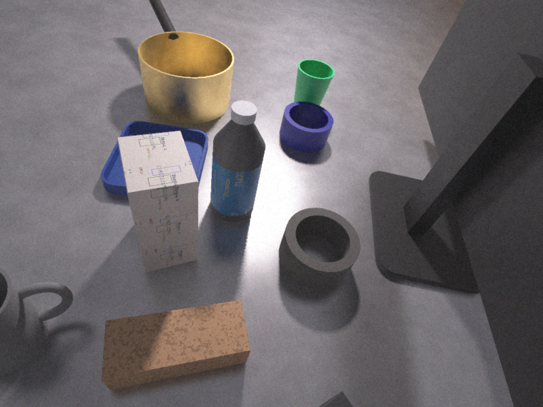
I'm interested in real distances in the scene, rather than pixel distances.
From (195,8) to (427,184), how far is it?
2.762ft

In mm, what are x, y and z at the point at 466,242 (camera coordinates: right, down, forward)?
(248, 50, 428)

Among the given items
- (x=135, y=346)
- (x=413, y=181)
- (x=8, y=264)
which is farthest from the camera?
(x=413, y=181)

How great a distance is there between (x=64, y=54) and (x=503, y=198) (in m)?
0.833

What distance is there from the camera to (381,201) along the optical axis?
1.877 ft

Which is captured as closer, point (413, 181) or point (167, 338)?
point (167, 338)

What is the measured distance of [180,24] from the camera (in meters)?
0.892

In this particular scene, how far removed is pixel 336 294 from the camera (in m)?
0.456

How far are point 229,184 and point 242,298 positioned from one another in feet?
0.483

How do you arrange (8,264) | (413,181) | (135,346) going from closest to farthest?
1. (135,346)
2. (8,264)
3. (413,181)

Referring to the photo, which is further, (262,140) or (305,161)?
(305,161)

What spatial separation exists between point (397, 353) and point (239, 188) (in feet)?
0.944

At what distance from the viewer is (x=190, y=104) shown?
60.3cm

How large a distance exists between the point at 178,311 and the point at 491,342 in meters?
0.409

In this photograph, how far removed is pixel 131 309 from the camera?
39.7 centimetres

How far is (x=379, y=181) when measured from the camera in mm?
605

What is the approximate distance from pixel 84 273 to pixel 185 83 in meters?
0.338

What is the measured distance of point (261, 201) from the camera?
1.771 ft

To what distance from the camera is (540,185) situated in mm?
333

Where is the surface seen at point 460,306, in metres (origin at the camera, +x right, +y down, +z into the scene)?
(0.267, 0.146, 0.476)

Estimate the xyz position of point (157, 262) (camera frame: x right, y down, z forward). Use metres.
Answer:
(-0.142, 0.073, 0.421)

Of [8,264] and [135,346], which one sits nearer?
[135,346]

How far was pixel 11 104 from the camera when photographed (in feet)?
1.921
